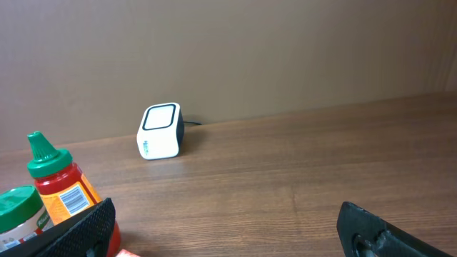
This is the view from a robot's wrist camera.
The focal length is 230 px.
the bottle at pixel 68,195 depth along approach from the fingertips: 13 cm
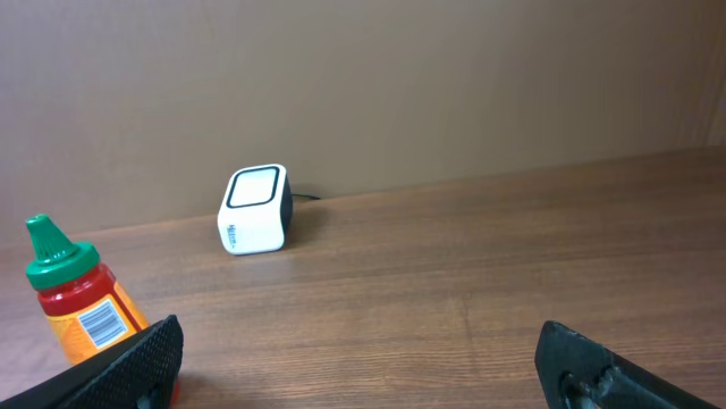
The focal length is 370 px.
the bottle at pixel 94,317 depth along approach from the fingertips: 5 cm
